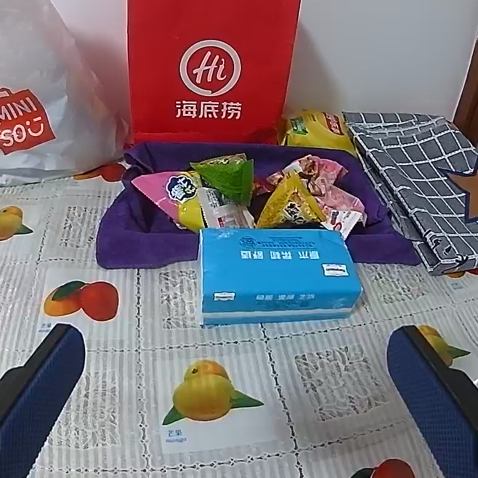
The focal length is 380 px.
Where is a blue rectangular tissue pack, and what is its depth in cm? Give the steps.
Pixel: (276, 284)
Endpoints: (200, 277), (356, 273)
Size in pixels = sqrt((356 - 200)^2 + (277 - 273)^2) = 156 px
True size ≈ 15.3 cm
Distance = focal length * true size / size in pixels = 380 * 15.3 / 156 = 37.3 cm
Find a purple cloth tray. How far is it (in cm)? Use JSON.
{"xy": [129, 238], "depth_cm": 40.1}
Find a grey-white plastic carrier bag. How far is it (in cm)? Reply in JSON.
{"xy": [12, 90], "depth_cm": 40.4}
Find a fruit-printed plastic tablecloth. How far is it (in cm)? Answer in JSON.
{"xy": [218, 411], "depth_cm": 29.8}
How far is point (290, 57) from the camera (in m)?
0.491
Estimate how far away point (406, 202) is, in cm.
48.2
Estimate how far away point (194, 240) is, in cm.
41.4
